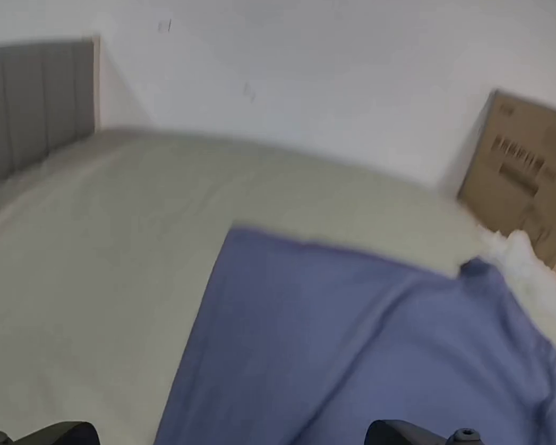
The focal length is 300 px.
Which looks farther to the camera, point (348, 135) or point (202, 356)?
point (348, 135)

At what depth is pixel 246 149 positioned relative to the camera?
92.1cm

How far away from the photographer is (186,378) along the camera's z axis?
0.792 ft

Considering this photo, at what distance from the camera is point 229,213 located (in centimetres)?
53.0

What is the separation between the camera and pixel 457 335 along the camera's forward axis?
387 millimetres

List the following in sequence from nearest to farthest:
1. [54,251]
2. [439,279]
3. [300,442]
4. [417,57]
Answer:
[300,442] → [54,251] → [439,279] → [417,57]

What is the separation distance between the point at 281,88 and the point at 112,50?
65.9 cm

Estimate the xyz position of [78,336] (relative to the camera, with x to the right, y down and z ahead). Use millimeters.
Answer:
(-203, 110, 244)

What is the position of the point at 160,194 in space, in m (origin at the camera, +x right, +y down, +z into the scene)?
(-0.222, -0.060, 0.550)

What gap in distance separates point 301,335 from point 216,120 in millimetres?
970

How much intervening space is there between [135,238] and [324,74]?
0.910 metres

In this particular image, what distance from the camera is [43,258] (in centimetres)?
32.8

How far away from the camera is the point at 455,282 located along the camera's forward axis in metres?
0.520

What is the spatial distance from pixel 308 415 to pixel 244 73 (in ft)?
3.519

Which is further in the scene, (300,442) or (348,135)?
(348,135)

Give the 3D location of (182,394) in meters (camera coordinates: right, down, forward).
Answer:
(-0.083, 0.151, 0.225)

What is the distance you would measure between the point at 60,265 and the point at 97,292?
85 millimetres

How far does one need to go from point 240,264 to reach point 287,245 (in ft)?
0.328

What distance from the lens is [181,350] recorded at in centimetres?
26.7

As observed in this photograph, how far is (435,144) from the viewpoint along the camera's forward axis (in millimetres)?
1119

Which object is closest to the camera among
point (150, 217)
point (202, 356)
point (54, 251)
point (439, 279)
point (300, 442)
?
point (300, 442)

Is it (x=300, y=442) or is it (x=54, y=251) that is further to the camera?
(x=54, y=251)

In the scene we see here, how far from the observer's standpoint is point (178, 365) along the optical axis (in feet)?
0.826
